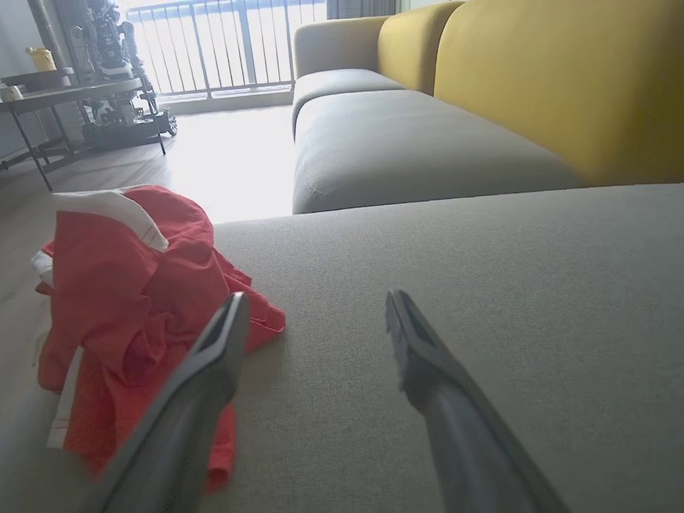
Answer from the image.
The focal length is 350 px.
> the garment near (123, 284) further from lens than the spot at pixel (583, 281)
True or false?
False.
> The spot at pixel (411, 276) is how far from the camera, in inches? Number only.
13.5
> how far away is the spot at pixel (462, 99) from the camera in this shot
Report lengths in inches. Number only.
51.4
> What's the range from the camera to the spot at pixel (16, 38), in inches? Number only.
93.3
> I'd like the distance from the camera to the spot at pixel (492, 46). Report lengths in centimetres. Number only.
108.4
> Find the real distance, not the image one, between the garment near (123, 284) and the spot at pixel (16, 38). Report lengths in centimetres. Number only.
356.6
